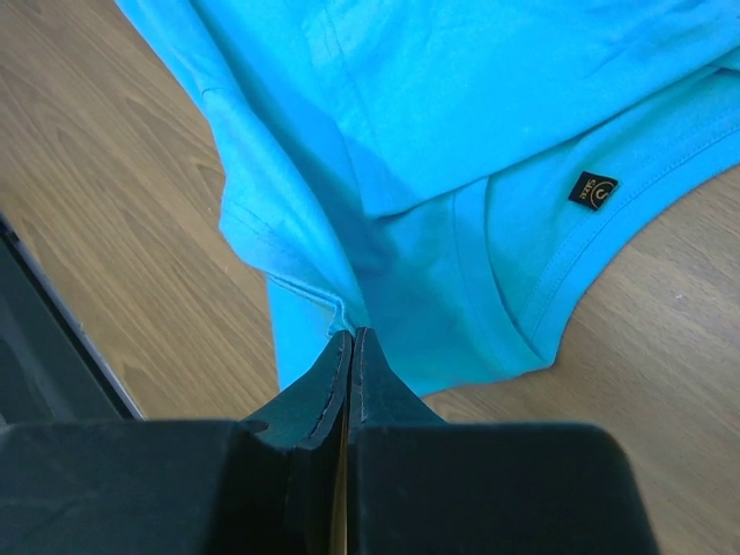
1. Estimate how far the point at (54, 23) lies from the point at (139, 155) in the physical scene. Don't use digits.
seventeen centimetres
2. Check whether the point at (326, 27) lies at a greater depth than the point at (139, 155). Write 1 for yes and 0 for no.
0
3. Estimate the distance from the camera to the point at (680, 275). Don't use digits.
twenty-one centimetres
4. Depth to the point at (124, 149), please. Don't use digits.
thirty-six centimetres
5. Find the depth of the point at (54, 23). Don't use digits.
forty centimetres
